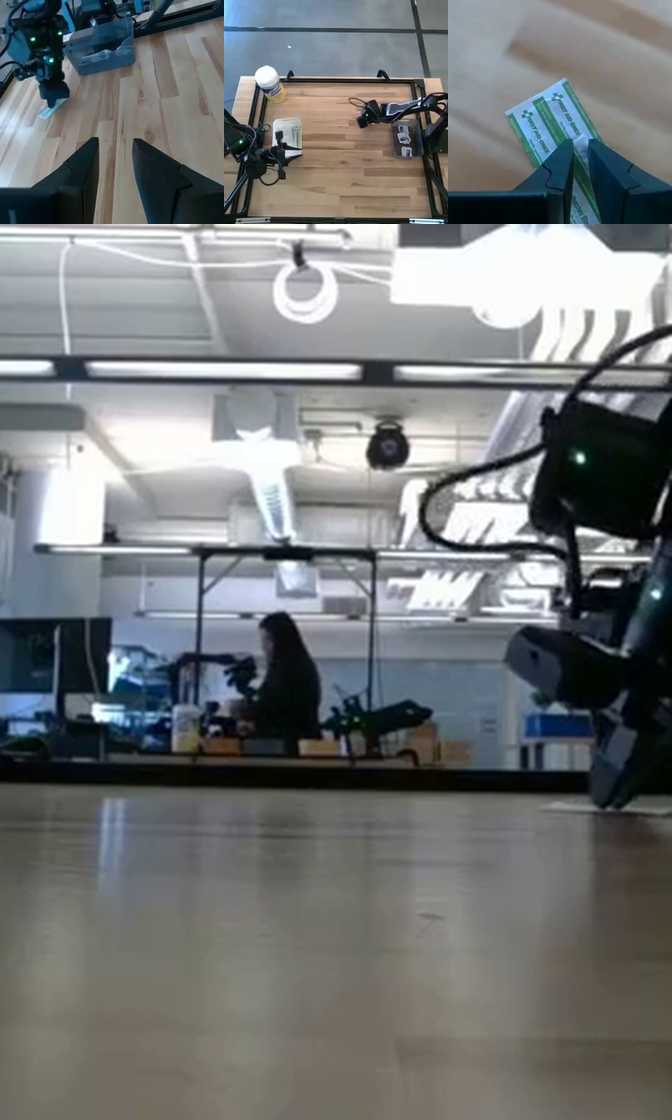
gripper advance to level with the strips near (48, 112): 39.2 cm.
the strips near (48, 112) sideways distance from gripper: Left 14.6 cm.
